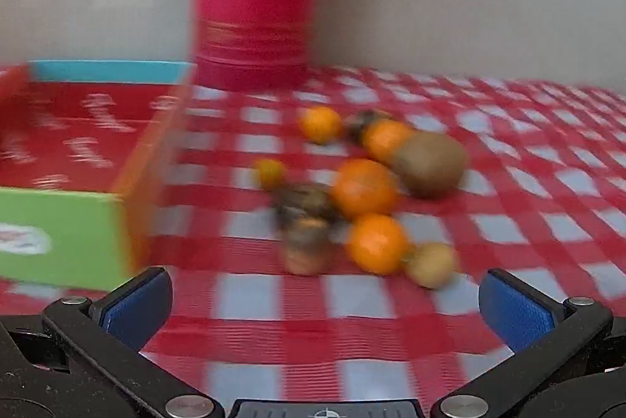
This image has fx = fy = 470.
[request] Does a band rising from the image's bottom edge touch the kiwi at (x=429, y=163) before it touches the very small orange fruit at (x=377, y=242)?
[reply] no
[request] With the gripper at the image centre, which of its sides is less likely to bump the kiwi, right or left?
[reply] left
